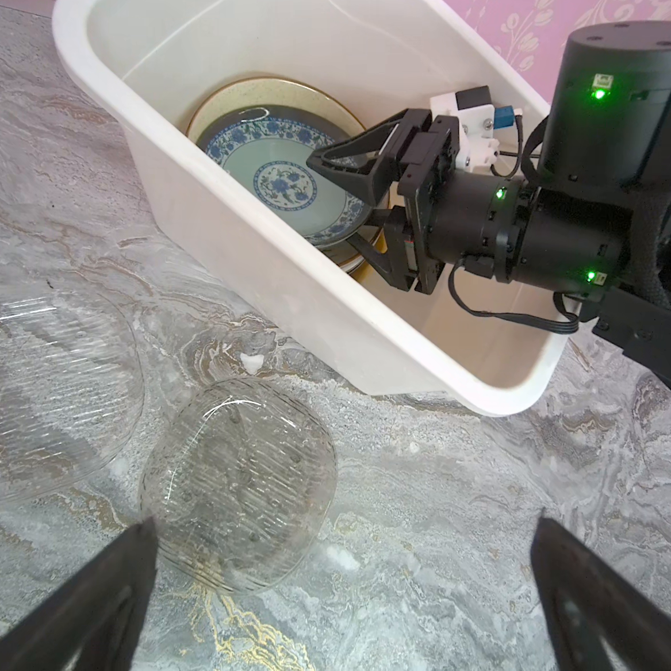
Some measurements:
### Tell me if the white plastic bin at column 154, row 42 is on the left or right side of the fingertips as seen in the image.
Left.

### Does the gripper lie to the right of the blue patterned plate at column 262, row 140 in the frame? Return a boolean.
True

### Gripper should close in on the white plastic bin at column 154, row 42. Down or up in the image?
Up.

